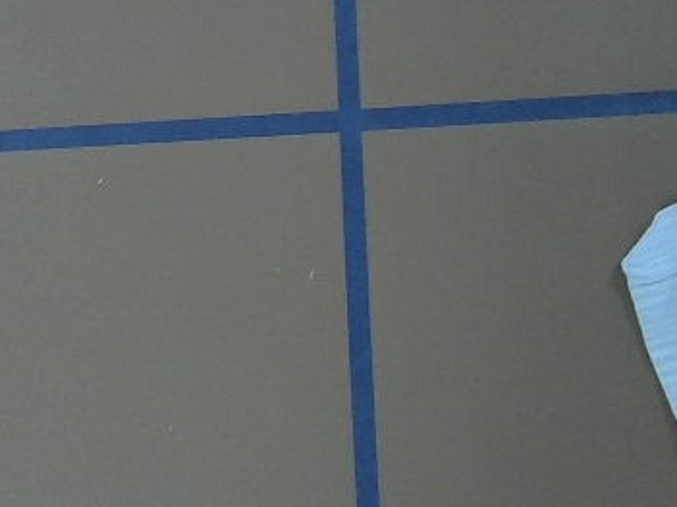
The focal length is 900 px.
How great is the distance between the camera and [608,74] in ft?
1.30

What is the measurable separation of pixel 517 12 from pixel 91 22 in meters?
0.19

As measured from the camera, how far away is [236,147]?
39.3 cm

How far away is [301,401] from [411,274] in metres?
0.07

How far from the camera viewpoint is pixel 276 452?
15.30 inches

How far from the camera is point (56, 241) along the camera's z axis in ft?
1.28

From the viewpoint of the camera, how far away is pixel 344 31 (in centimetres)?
39.6

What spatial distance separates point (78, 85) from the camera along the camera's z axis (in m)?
0.39

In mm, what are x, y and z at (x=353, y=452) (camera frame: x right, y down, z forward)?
(6, 85, 389)

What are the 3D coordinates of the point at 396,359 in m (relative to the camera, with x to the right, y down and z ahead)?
(0.024, 0.045, 0.391)

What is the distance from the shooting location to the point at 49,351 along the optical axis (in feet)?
1.28

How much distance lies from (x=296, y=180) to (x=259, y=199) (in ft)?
0.06

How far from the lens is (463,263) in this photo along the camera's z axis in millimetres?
392

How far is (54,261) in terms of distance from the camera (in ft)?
1.28

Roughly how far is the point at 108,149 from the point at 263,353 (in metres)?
0.11

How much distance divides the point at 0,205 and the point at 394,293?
179mm

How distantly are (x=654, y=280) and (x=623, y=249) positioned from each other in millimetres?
18

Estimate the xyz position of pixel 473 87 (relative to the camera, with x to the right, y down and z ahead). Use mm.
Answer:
(59, -73, 395)
